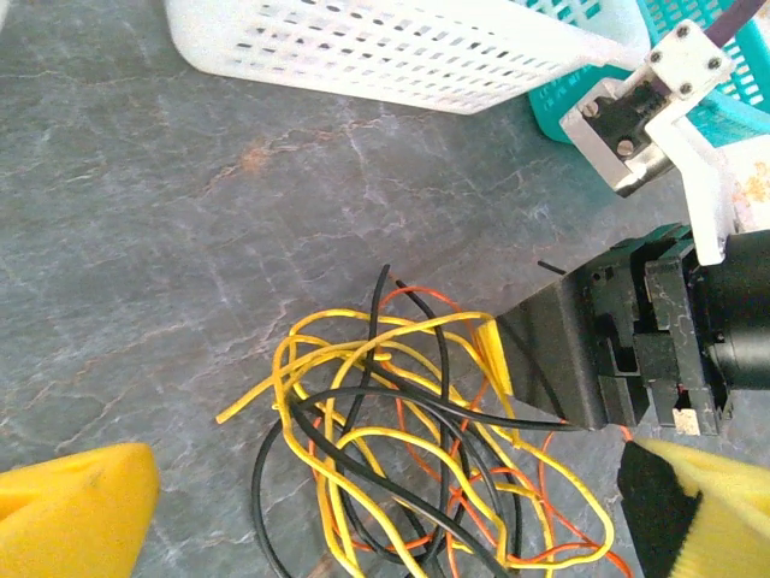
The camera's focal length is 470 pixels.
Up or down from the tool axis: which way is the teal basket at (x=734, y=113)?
up

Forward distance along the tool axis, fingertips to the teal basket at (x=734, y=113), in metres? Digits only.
0.261

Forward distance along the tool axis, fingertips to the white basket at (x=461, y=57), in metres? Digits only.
0.180

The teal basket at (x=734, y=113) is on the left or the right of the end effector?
right

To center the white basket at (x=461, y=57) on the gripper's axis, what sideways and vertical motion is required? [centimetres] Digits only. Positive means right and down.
+3.5, -7.4

